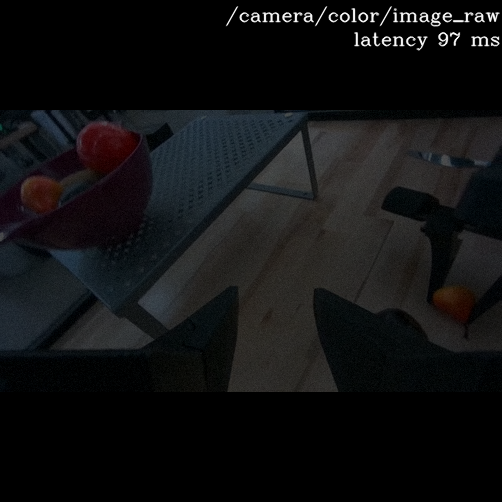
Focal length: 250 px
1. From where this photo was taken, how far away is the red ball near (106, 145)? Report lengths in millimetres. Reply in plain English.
235 mm from the camera.
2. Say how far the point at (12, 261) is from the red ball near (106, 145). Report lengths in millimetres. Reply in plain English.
Around 3208 mm.
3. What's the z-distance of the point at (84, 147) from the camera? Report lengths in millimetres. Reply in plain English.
About 233 mm.
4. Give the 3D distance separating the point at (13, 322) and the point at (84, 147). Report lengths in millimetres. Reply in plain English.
2483 mm or so.
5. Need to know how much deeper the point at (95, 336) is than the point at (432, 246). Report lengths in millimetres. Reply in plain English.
by 128 mm
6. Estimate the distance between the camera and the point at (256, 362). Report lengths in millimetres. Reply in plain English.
The depth is 273 mm.
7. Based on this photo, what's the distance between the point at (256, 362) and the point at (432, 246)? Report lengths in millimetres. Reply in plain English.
About 209 mm.
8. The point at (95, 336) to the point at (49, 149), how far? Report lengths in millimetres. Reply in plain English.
I'd say 3208 mm.
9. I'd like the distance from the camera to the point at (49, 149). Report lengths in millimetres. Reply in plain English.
Roughly 2635 mm.
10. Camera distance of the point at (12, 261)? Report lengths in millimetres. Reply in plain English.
Roughly 2501 mm.
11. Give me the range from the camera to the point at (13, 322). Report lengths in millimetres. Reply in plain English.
That's 1935 mm.
